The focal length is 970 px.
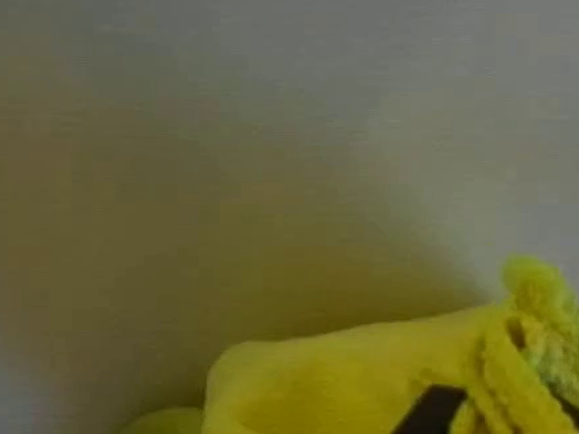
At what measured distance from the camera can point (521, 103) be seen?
0.311m

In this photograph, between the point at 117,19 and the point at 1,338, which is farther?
the point at 1,338

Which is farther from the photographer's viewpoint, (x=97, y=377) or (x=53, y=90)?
(x=97, y=377)

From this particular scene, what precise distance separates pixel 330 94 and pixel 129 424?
0.147 meters

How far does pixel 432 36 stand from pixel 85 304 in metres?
0.147

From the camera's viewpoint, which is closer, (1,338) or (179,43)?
(179,43)

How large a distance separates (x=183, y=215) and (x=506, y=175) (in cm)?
10.8

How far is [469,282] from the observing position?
345 millimetres

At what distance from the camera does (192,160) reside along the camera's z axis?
1.021ft

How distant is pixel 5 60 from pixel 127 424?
0.145m

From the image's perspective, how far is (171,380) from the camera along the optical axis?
1.172 ft

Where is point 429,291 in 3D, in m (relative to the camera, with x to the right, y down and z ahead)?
(0.050, 0.027, 0.346)

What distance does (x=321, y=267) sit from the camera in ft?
1.102

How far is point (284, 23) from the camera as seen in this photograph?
0.292 m

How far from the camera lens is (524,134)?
0.317 metres

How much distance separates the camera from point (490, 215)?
0.332 metres

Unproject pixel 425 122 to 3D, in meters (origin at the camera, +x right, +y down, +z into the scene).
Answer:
(0.043, -0.030, 0.312)
